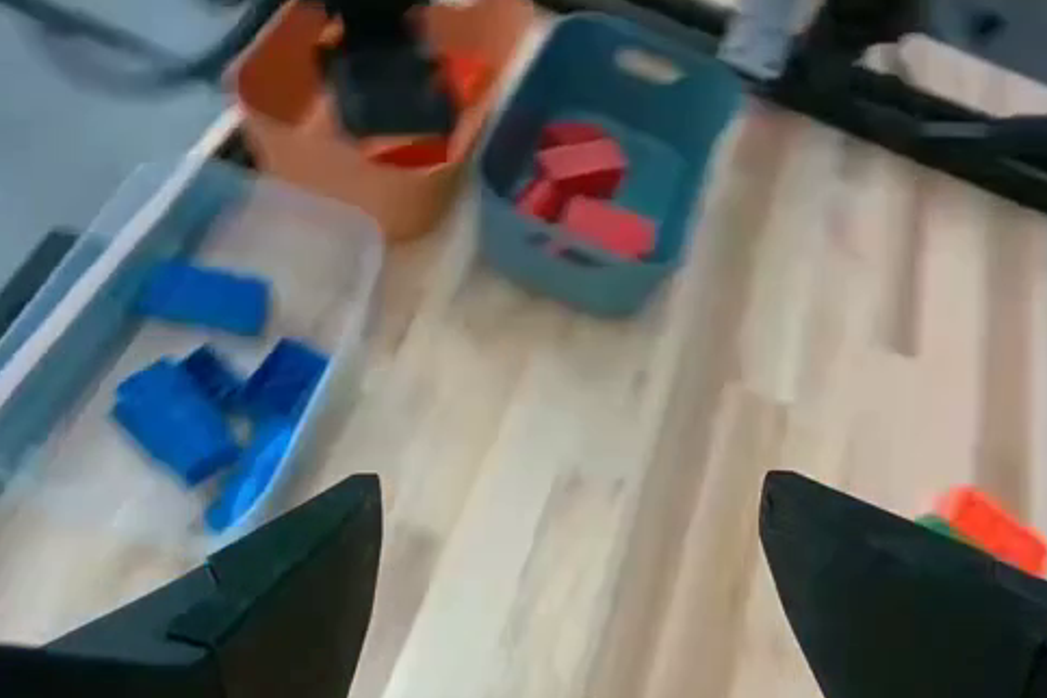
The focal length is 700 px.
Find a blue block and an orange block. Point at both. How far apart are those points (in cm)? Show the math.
Blue block: pixel (198, 295), depth: about 41.1 cm
Orange block: pixel (978, 516), depth: about 43.4 cm
Gap in the image plane: about 49.4 cm
Depth gap = 43.4 - 41.1 = 2.3 cm
Distance = sqrt(gap in the image plane^2 + depth gap^2) = sqrt(49.4^2 + 2.3^2) = 49.5 cm
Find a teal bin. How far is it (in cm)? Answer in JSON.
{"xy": [612, 76], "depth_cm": 52.7}
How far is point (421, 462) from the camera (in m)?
0.412
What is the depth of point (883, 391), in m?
0.492
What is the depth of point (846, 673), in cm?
8.5
